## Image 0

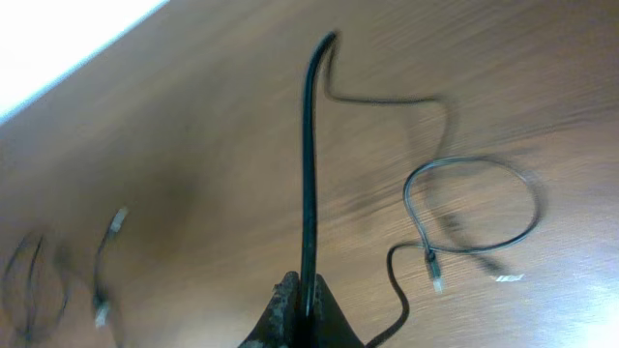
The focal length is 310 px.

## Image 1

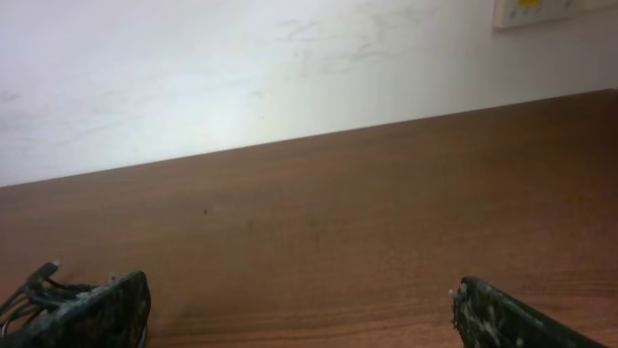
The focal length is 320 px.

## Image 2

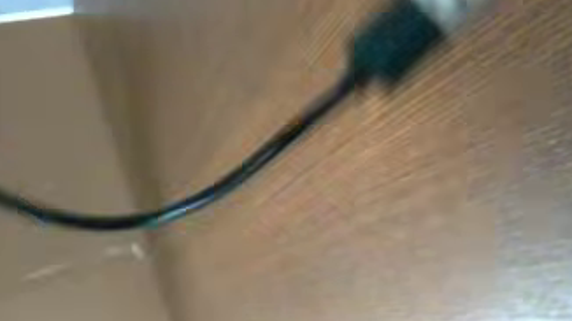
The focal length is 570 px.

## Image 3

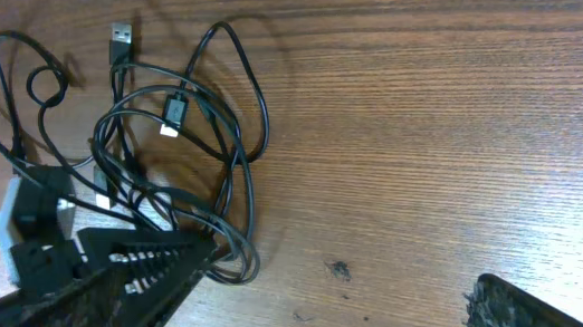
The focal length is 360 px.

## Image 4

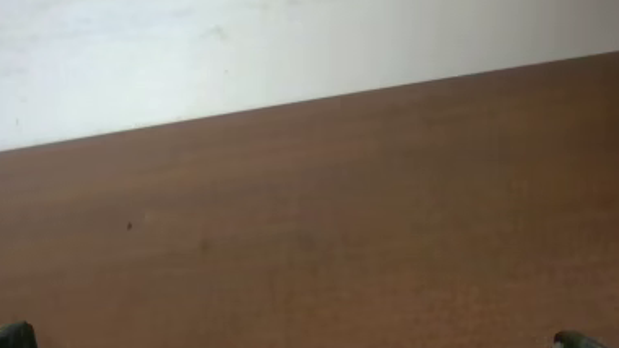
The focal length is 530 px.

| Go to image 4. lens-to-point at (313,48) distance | 0.596 m |
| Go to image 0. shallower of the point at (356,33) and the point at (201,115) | the point at (356,33) |
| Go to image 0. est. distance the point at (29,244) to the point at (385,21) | 0.669 m |
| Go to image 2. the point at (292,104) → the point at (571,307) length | 0.194 m |
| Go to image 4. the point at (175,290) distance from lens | 0.377 m |
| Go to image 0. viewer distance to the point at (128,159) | 0.479 m |
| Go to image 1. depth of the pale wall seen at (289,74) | 0.572 m |
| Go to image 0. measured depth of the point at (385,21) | 0.363 m |
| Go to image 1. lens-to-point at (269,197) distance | 0.466 m |
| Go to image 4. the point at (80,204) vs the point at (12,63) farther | the point at (12,63) |
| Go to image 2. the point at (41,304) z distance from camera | 0.910 m |
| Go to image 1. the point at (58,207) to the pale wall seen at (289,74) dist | 0.466 m |
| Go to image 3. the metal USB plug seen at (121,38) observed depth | 0.261 m |
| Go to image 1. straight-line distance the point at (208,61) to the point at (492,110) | 0.526 m |
